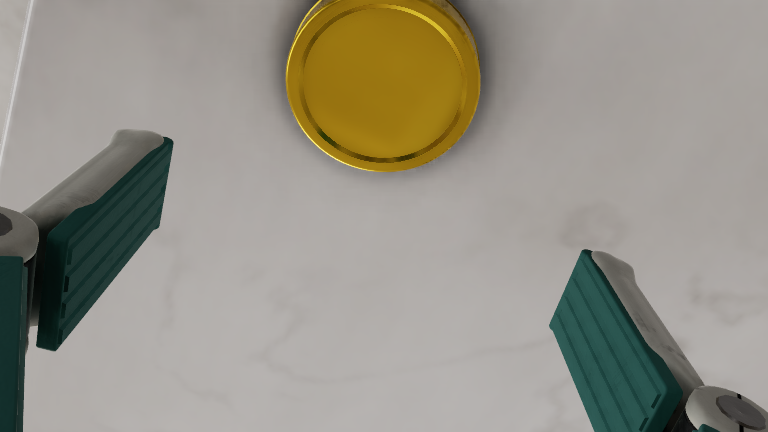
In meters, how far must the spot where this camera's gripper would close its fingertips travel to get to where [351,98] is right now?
0.139

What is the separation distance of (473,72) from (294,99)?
2.95 inches

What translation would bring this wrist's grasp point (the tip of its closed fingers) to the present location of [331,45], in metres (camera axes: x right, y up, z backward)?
(-0.018, 0.078, -0.114)

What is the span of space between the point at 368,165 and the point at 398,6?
0.233ft

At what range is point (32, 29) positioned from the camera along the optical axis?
1.009 ft

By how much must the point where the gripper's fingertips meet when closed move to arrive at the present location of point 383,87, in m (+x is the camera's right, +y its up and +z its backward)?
(0.003, 0.063, -0.122)

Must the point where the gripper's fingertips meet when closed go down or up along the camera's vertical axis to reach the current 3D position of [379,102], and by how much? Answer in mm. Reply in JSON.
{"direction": "up", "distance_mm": 57}

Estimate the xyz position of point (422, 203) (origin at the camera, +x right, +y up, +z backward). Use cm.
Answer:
(1.9, 0.6, -34.4)

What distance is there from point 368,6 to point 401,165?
0.071 meters

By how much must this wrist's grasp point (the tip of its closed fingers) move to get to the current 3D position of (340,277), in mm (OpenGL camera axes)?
(-19, -22, -199)

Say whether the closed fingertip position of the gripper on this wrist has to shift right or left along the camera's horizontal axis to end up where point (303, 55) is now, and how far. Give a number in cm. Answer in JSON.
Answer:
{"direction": "left", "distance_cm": 2.9}

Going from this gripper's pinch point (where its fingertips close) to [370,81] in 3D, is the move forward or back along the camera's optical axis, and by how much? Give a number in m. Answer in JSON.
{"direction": "forward", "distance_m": 0.121}

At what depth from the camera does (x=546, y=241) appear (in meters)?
0.352

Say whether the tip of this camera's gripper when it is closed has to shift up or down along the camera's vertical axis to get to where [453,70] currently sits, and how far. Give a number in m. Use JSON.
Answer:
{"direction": "up", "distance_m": 0.069}

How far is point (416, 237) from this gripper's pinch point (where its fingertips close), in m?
0.184

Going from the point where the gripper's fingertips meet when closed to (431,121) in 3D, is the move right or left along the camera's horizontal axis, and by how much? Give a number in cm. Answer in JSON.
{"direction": "right", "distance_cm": 2.3}

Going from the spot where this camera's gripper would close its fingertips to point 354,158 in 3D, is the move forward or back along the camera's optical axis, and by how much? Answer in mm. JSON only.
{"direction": "forward", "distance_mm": 140}

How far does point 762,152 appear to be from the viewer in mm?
319

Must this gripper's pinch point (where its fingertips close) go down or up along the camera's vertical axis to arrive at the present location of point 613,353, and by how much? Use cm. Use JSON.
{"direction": "down", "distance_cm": 1.9}

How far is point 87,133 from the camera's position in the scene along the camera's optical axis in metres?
0.334
